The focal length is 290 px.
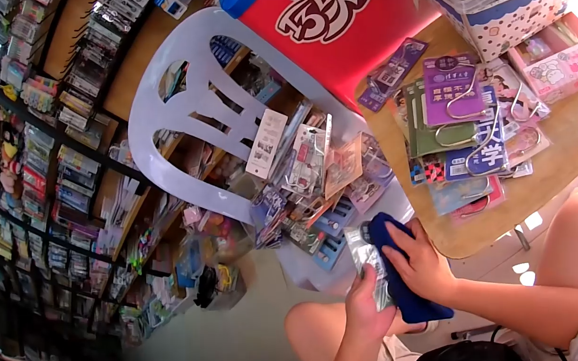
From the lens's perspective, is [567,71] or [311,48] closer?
[567,71]

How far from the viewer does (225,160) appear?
1511 mm

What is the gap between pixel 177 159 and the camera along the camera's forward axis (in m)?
1.53

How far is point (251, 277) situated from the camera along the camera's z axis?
1.51 meters

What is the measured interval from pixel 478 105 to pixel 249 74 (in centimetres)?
91.2

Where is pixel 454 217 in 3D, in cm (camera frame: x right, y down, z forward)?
(20.9, 5.4, 33.1)

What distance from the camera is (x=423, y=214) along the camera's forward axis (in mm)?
367

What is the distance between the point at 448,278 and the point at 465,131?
0.645 ft

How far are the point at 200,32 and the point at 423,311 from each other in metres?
0.69

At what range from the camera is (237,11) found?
1.344 feet

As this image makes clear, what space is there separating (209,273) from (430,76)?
4.825 ft

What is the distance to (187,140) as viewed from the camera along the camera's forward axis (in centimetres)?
140.7

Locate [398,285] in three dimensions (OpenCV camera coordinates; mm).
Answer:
(146, 153, 374)

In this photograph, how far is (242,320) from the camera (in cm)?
158.4

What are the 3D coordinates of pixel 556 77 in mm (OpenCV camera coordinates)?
(327, -124, 230)

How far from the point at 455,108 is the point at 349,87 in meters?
0.30

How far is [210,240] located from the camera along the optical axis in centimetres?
174.3

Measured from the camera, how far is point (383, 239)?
386 mm

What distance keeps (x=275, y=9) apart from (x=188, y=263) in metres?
1.72
